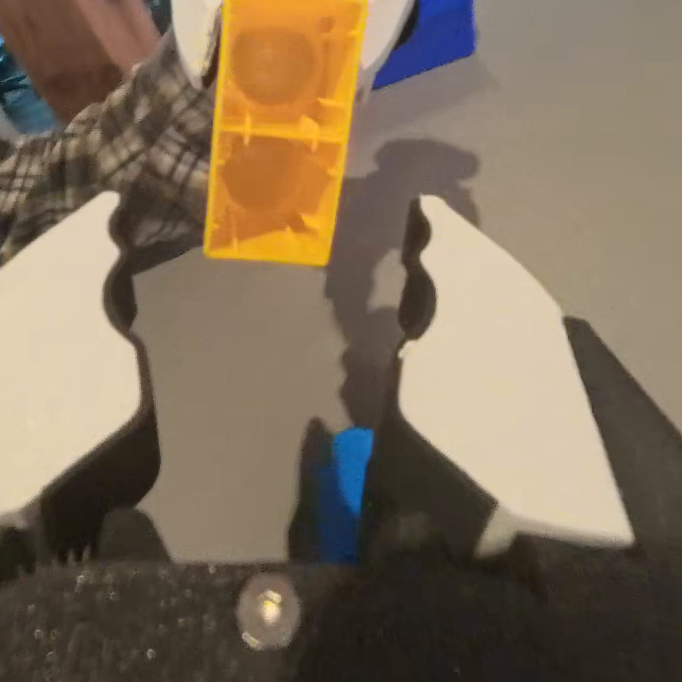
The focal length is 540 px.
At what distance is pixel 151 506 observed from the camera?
0.310m

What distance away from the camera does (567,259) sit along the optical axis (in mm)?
332

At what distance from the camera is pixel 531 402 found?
81 mm

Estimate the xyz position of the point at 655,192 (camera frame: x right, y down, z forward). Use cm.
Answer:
(18.7, -9.6, 34.5)

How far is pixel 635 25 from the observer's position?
18.04 inches

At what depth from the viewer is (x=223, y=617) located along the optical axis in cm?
5.4

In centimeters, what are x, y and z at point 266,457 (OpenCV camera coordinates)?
(-4.4, 5.8, 30.9)

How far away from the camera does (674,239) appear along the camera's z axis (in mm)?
321

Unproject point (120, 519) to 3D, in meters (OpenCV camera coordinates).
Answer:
(-0.025, 0.019, 0.063)

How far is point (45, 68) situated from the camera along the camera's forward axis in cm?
73.5

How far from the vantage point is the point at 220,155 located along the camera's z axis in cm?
12.4

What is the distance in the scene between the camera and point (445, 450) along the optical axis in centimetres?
7.4
